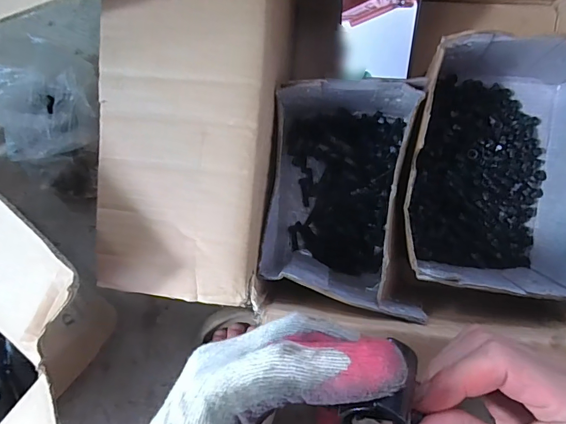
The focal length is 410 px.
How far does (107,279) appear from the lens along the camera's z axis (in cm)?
36.2

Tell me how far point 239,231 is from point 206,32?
0.16 metres

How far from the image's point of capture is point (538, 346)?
309 mm

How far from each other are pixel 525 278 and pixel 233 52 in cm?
33.1

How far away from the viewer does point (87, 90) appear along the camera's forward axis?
38.9 centimetres

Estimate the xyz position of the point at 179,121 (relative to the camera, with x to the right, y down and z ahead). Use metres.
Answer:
(-0.082, -0.072, 0.333)

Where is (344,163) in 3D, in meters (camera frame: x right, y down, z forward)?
(0.066, -0.052, 0.437)

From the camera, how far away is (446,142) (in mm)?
401

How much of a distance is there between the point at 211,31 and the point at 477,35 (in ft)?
0.70

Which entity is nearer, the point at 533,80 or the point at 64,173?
the point at 533,80

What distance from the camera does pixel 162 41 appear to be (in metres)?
0.33

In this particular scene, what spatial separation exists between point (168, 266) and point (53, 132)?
0.17 m

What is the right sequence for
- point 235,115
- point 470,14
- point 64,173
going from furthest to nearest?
point 64,173 > point 470,14 > point 235,115

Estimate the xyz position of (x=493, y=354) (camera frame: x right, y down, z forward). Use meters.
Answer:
(0.097, 0.066, 0.184)

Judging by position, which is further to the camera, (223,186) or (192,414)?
(223,186)

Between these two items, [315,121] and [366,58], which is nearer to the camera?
[366,58]

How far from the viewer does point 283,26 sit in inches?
14.60

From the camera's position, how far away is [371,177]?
1.407ft

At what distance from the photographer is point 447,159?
405mm

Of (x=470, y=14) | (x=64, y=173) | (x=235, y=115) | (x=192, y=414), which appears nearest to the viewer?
(x=192, y=414)

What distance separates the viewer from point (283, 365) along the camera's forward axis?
0.16 metres

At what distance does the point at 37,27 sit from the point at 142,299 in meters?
0.33
